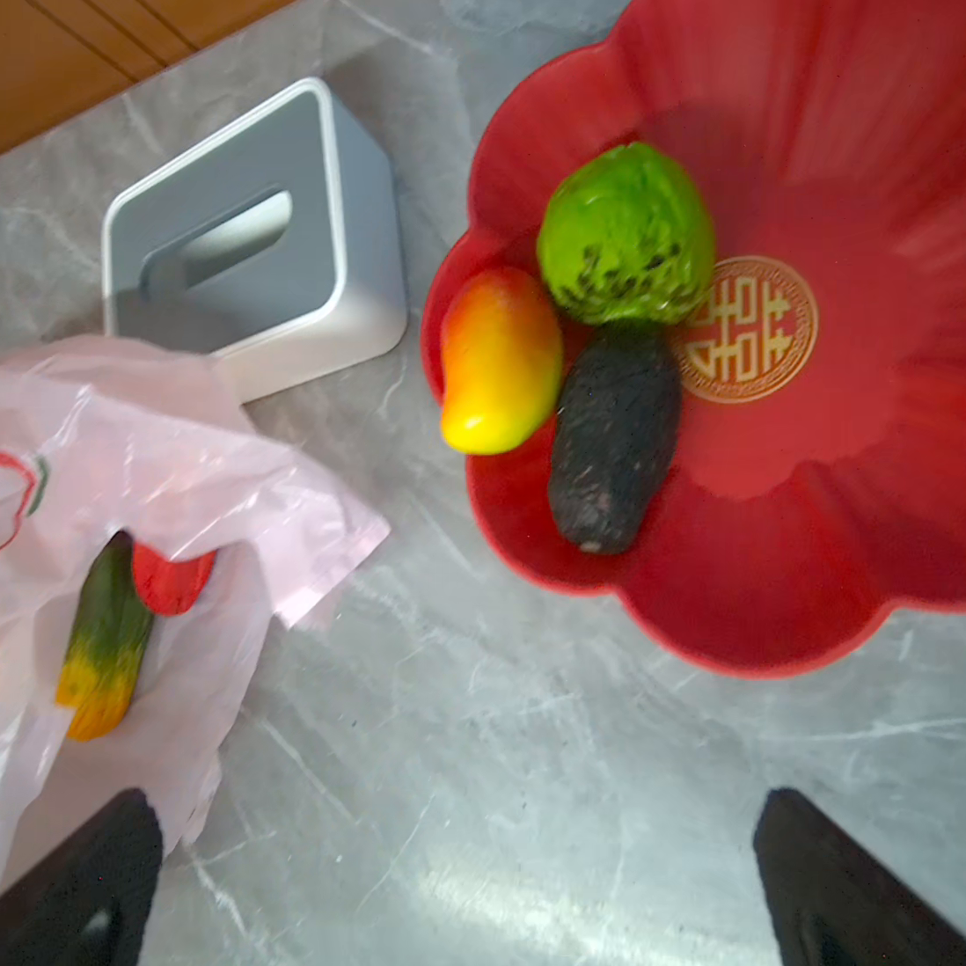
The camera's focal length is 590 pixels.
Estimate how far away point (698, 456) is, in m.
0.258
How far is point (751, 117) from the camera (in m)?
0.249
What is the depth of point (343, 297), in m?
0.284
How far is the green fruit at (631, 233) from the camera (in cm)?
22.4
